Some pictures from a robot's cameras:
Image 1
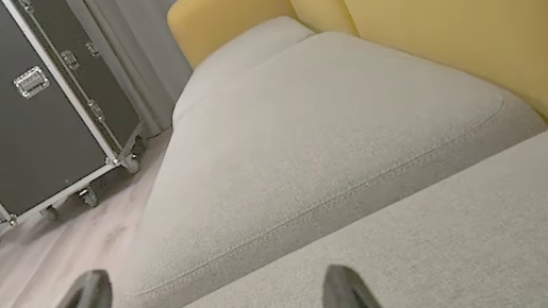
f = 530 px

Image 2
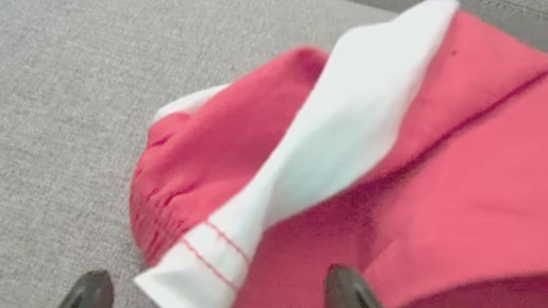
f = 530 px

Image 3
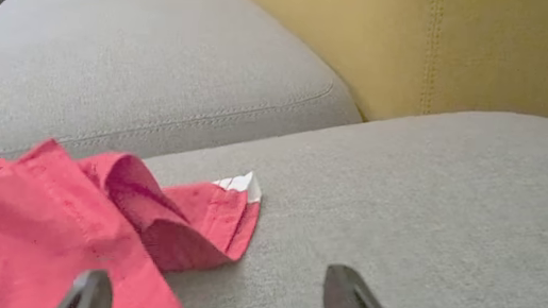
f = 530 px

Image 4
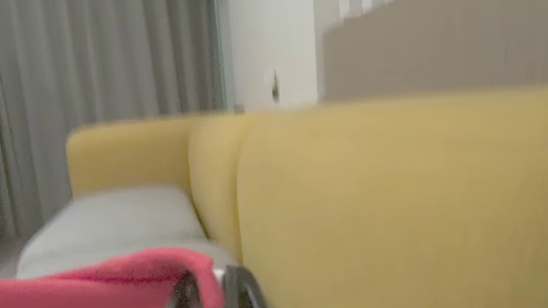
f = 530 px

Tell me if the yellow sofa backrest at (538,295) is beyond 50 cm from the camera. no
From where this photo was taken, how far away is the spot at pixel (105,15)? 320.3 cm
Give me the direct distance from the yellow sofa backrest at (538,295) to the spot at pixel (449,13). 73.4 cm
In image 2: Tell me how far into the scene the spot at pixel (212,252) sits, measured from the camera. 10.7 cm
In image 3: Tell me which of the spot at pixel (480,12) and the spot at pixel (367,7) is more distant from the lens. the spot at pixel (367,7)
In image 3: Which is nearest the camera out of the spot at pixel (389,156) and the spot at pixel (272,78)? the spot at pixel (389,156)
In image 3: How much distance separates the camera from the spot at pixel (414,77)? 55.2 cm
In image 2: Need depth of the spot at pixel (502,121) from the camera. 15.8 cm
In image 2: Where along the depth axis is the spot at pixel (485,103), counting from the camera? 16.2 cm
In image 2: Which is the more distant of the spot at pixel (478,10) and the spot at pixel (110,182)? the spot at pixel (478,10)
